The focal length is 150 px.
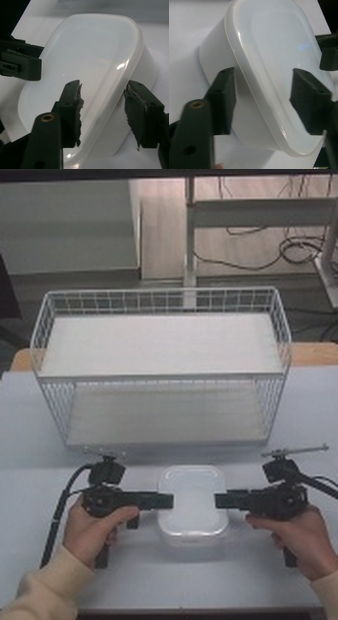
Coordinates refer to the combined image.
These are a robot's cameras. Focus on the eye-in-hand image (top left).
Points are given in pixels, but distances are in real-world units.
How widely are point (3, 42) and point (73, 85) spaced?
6.11 inches

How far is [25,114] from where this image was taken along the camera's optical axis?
0.514 ft

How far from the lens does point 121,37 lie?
0.360 ft

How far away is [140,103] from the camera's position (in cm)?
7.3

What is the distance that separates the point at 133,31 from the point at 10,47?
16.2 cm

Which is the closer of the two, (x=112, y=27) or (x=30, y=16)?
(x=112, y=27)

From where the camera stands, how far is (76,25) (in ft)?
0.494

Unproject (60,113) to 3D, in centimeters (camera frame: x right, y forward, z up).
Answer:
(-1.2, 7.4, -1.4)

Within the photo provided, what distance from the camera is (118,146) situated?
147 mm

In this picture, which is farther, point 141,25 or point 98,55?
point 141,25

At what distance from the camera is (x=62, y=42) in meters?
0.158

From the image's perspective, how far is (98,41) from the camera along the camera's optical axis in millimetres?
124

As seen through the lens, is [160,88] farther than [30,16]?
No

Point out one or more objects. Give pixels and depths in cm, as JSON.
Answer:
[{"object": "container", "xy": [88, 70], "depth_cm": 12.1}]

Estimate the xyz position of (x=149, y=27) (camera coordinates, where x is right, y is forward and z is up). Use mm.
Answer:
(75, 173, 66)

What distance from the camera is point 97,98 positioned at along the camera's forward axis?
0.347 ft

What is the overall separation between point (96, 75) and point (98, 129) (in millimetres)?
38

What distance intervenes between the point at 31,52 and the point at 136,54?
0.140 m
